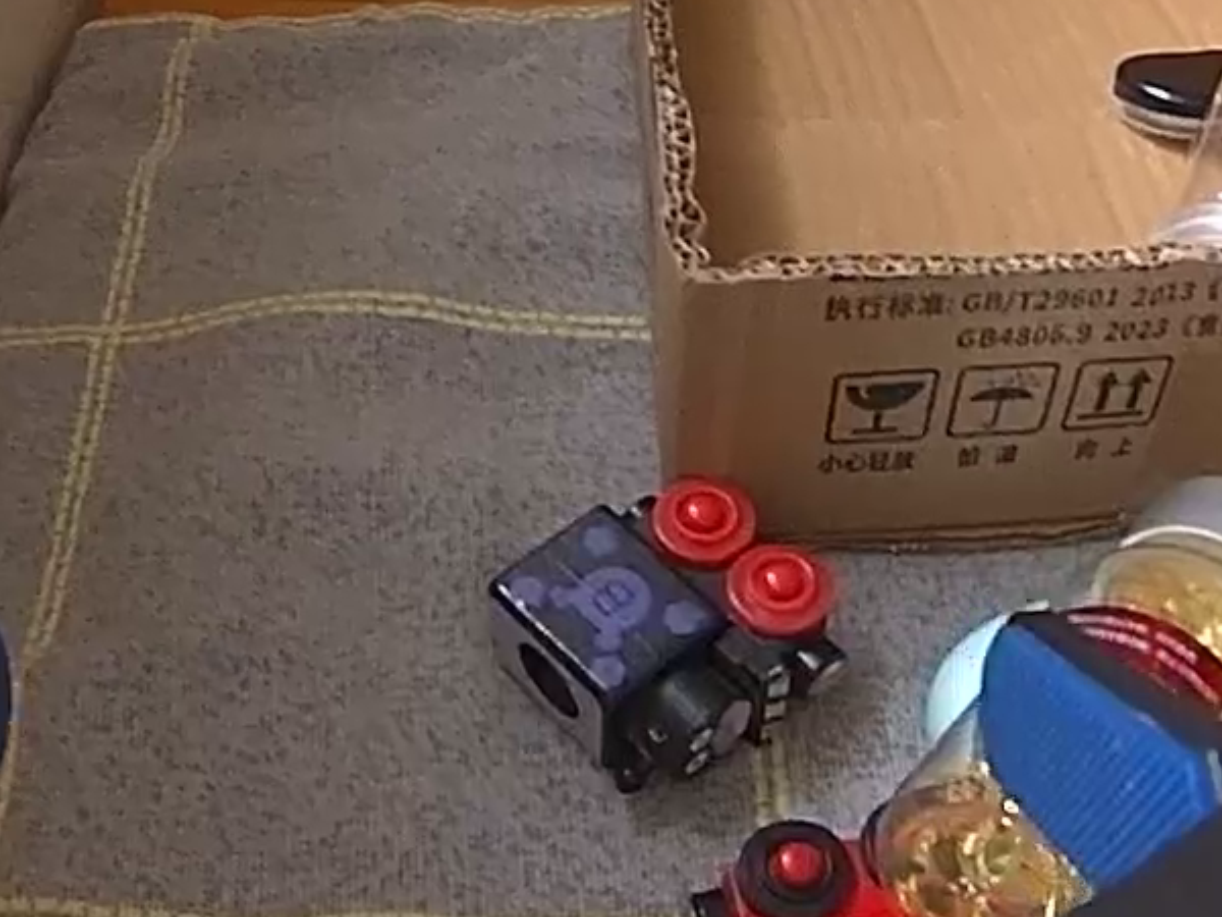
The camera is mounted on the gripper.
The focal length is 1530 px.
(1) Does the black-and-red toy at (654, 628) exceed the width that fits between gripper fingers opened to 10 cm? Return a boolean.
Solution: false
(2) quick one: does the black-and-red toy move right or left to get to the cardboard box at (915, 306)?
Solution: right
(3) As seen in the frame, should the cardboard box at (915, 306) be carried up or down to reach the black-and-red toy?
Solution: down
